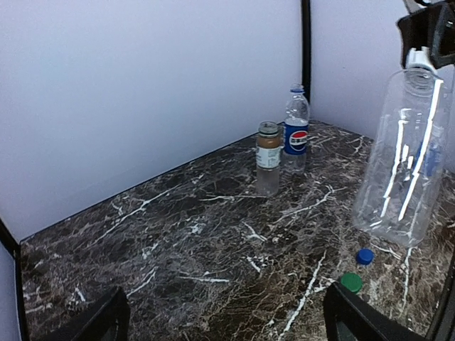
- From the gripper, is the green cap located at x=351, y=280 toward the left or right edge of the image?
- right
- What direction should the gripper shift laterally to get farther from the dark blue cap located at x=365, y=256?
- left
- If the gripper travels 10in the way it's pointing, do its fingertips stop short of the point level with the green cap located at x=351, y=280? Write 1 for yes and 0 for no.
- 0
